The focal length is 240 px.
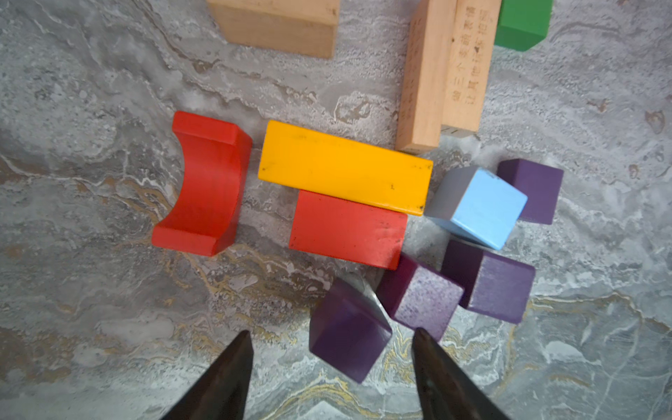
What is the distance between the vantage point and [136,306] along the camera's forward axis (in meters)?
0.13

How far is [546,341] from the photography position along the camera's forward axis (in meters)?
0.15

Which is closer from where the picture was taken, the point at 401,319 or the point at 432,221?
the point at 401,319

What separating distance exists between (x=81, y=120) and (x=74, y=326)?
0.11m

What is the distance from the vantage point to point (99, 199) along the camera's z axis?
5.09 inches

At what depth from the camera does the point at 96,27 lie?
12.6 centimetres

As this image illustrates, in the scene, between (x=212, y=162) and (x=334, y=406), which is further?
(x=334, y=406)

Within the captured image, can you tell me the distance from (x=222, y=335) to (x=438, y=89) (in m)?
0.17

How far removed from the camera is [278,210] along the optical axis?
0.450ft

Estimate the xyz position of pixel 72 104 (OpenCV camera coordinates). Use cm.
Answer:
(-14.1, -5.1, 12.6)

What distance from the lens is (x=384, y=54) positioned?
13.9 centimetres

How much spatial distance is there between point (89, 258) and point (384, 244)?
0.16m

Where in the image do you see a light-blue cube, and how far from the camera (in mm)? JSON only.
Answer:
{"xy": [476, 207], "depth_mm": 115}

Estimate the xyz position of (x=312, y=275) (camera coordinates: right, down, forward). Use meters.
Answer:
(-0.013, 0.039, 0.140)

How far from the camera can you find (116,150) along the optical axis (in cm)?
12.9

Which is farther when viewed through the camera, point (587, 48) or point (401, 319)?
point (587, 48)

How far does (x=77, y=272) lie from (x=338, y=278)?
0.475 feet

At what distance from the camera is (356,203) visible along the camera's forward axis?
0.13m
